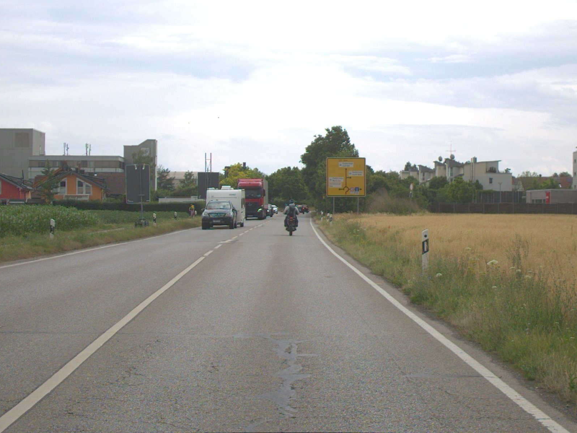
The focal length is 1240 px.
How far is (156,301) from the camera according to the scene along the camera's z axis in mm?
18385

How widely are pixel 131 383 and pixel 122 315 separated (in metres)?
5.94

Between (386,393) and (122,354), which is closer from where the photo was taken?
(386,393)

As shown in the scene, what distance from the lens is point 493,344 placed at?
44.2 feet

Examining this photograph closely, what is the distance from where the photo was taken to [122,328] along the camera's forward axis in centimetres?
1454

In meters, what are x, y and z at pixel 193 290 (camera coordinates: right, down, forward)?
(-1.62, 1.25, 21.05)

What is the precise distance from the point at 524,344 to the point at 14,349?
17.0 feet

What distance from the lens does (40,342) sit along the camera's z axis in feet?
43.9

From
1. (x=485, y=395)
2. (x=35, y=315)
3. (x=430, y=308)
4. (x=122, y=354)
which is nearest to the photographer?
(x=485, y=395)

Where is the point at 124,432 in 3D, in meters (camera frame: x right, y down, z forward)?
(-1.09, 1.42, 8.22)

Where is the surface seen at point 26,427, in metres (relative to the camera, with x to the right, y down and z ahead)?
(-1.76, 1.41, 8.33)

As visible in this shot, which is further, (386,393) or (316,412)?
(386,393)

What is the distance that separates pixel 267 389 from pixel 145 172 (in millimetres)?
55425

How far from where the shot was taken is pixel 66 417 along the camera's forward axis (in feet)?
28.7

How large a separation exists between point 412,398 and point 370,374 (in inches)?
51.3

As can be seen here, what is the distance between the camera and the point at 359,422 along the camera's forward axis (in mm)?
8806

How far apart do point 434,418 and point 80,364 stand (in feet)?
12.8

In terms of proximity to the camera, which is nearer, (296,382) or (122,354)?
(296,382)

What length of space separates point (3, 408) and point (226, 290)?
12.2 meters

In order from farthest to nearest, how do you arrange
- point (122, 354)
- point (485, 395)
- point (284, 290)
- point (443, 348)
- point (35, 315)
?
point (284, 290), point (35, 315), point (443, 348), point (122, 354), point (485, 395)

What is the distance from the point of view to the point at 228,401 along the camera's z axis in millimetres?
9639

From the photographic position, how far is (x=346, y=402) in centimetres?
965

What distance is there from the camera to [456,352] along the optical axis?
13.2 meters
